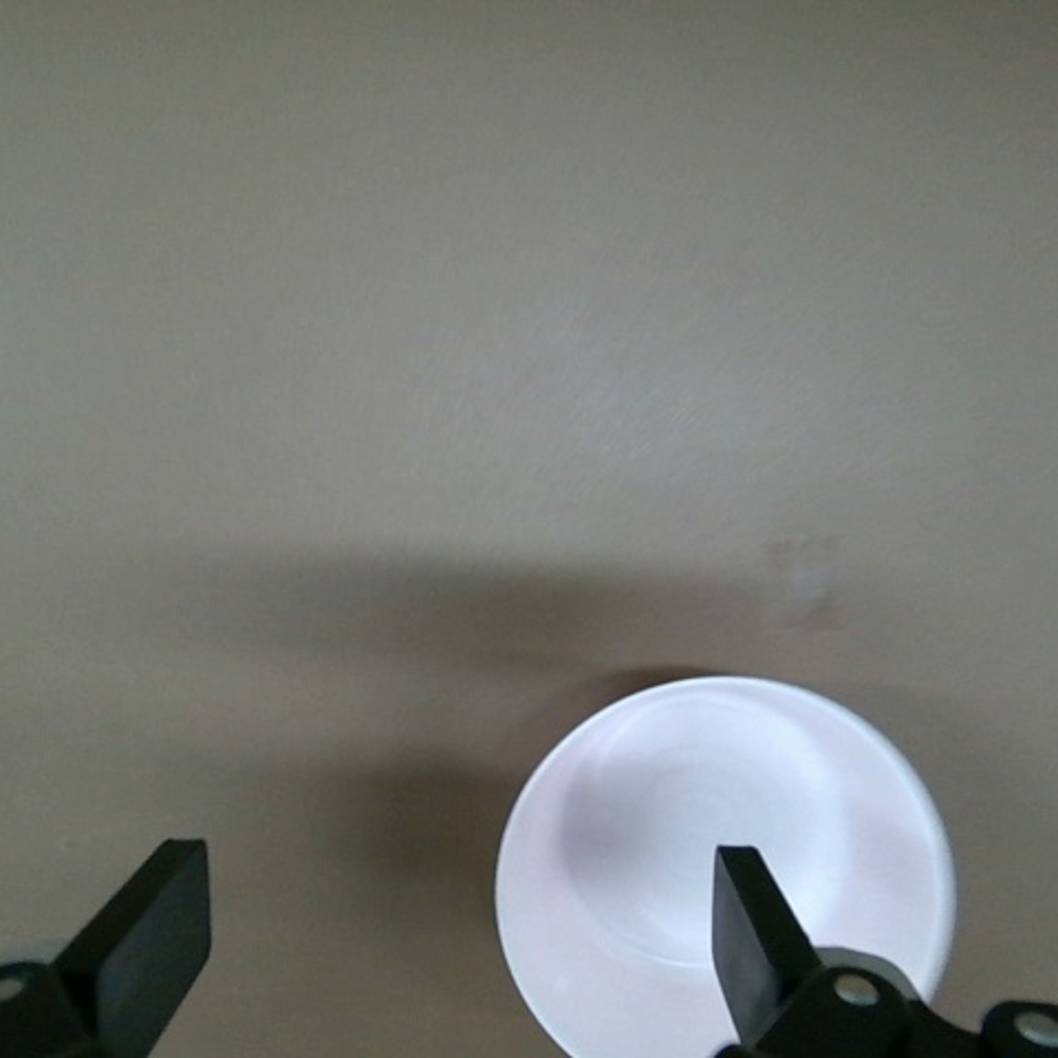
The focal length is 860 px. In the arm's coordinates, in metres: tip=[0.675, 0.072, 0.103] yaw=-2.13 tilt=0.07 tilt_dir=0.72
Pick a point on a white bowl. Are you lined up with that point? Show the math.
White bowl: pixel (695, 765)
Spot straight below the gripper: (508, 708)
Error right in the picture ≈ 0.059 m
Error up in the picture ≈ -0.017 m
Picture right, in the arm's axes = (cos(yaw), sin(yaw)) = (cos(-2.13), sin(-2.13)) = (-0.531, -0.848)
Picture up, in the arm's axes = (-sin(yaw), cos(yaw)) = (0.848, -0.531)
Move = error right * picture right + error up * picture up = 0.059 * (-0.531, -0.848) + (-0.017) * (0.848, -0.531) = (-0.046, -0.041) m
New position = tip + move = (0.675, 0.072) + (-0.046, -0.041) = (0.629, 0.031) m
Distance to move = sqrt((-0.046)^2 + (-0.041)^2) = 0.062 m
Lined up (within 0.02 m)? 0.062 >= 0.02, so no
